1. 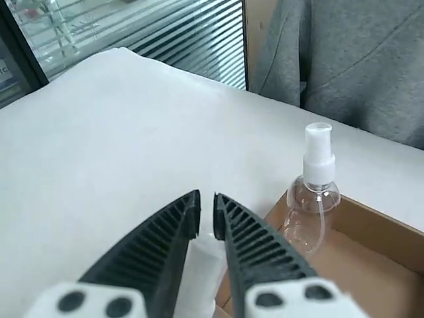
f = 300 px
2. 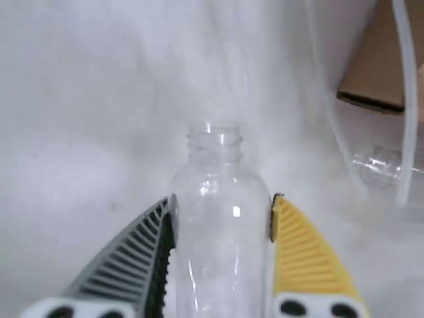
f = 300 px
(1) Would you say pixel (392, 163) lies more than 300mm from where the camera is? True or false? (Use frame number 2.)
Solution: false
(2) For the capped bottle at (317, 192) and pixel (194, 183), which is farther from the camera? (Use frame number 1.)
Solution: pixel (194, 183)
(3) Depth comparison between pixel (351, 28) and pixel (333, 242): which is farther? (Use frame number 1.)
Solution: pixel (351, 28)
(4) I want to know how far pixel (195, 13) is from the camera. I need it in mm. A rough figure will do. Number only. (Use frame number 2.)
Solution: 138
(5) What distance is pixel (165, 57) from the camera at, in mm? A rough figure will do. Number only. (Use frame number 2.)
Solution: 142
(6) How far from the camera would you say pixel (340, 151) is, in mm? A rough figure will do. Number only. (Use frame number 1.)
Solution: 443
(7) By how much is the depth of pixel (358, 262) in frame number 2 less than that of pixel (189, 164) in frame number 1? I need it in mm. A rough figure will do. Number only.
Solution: 271
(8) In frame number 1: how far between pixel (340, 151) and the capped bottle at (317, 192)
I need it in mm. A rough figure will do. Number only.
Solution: 215
